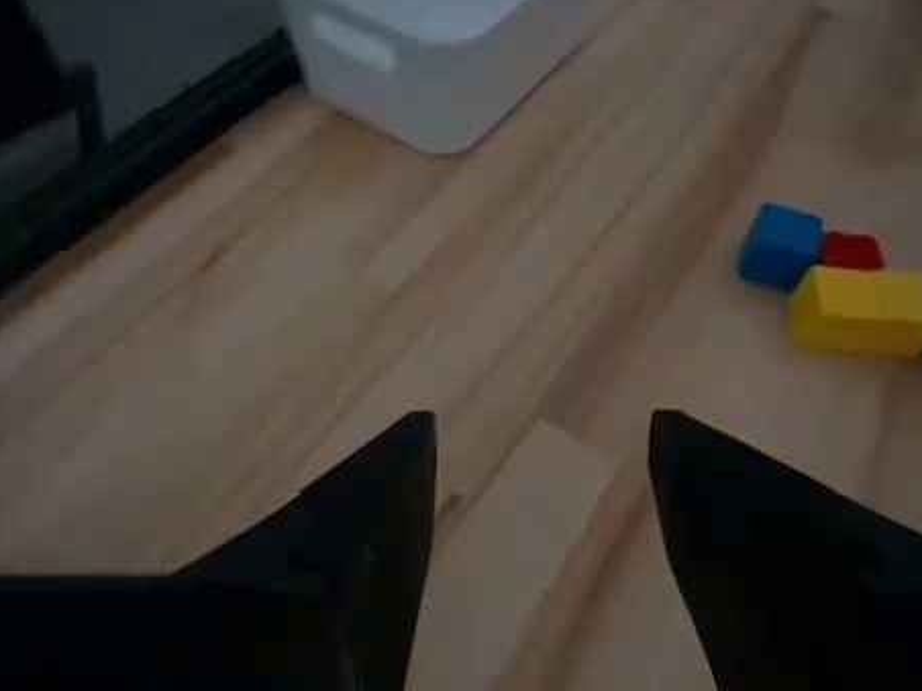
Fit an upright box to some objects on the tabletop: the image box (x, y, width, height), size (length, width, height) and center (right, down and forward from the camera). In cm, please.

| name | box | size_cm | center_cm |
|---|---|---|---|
| yellow toy block | [789, 265, 94, 88] | [3.8, 3.0, 3.0] | [18.5, -1.5, 31.7] |
| blue toy block | [738, 202, 86, 92] | [3.5, 3.2, 3.0] | [16.5, -5.0, 33.8] |

